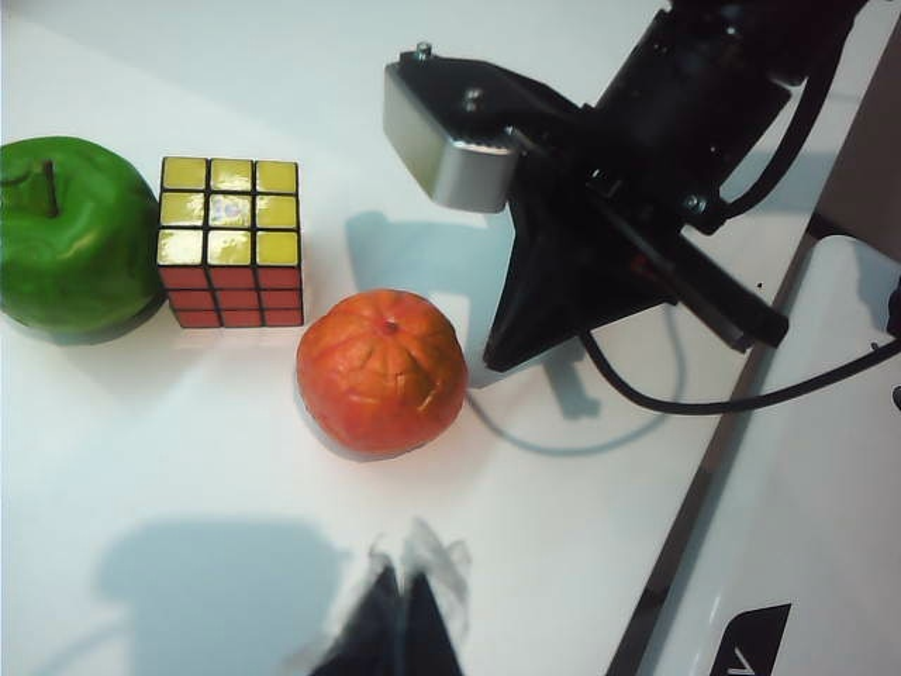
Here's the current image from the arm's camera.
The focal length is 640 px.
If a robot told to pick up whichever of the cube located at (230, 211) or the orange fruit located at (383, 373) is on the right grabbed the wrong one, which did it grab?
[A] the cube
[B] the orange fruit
[A] the cube

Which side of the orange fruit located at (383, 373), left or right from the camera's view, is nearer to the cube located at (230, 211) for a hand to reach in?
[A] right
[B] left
[B] left

